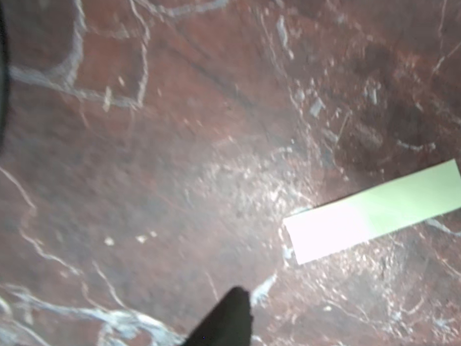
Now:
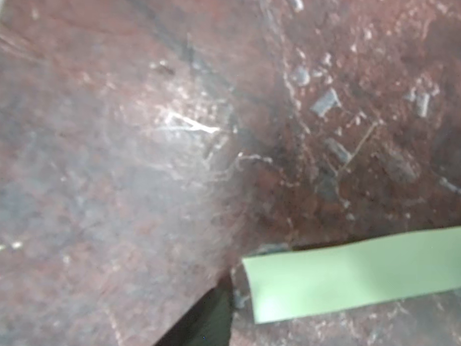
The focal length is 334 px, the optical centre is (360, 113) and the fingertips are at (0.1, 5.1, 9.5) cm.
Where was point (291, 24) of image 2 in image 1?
[288, 67]
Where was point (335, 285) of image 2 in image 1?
[345, 229]
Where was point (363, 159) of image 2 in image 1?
[346, 137]
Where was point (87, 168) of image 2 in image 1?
[190, 176]
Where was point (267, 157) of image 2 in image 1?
[289, 148]
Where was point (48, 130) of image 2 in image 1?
[168, 157]
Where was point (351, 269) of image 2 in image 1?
[353, 215]
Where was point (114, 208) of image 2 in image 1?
[207, 199]
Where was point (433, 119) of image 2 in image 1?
[381, 103]
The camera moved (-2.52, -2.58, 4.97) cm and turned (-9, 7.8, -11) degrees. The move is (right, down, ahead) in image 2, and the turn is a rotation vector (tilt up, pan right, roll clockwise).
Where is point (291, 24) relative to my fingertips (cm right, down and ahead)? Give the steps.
Same point in image 1: (288, 67)
Lens distortion: small
With the camera's turn undone = (288, 67) rotated by (9, -7.8, 11) degrees = (251, -10)
Shift in x = 251 - 291 = -40 px
Pixels from centre = 251 - 360 = -109 px
Depth = (focal length * move right - pixels from centre * move ahead) / shift = (334 * (-2.52) - (-109) * 4.97) / (-40) = (-841.68 - (-541.73)) / (-40) = -299.95 / (-40) = 7.5 cm
Right of the camera = (x - centre x) * depth / focal length = (291 - 360) * 7.5 / 334 = -1.5 cm
Down from the camera = (y - centre y) * depth / focal length = (24 - 113) * 7.5 / 334 = -2.0 cm
From the fingertips = (right, down, depth) - fingertips = (-1.5, -2.0, 7.5) - (0.1, 5.1, 9.5) = (-1.6, -7.1, -2.0) cm
Is that point where the fingertips would close? no
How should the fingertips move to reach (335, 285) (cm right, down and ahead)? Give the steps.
Same point in image 1: (345, 229)
Lens distortion: small
With the camera's turn undone = (345, 229) rotated by (9, -7.8, 11) degrees = (284, 166)
Shift in y = 166 - 285 = -119 px
Pixels from centre = 166 - 113 = 53 px
Depth = (focal length * move down - pixels from centre * move ahead) / shift = (334 * (-2.58) - 53 * 4.97) / (-119) = (-861.72 - 263.41) / (-119) = -1125.13 / (-119) = 9.5 cm
Right of the camera: about -0.7 cm
Down from the camera: about 4.5 cm
From the fingertips = (right, down, depth) - fingertips = (-0.7, 4.5, 9.5) - (0.1, 5.1, 9.5) = (-0.8, -0.6, 0.0) cm
Is that point where the fingertips would close? yes
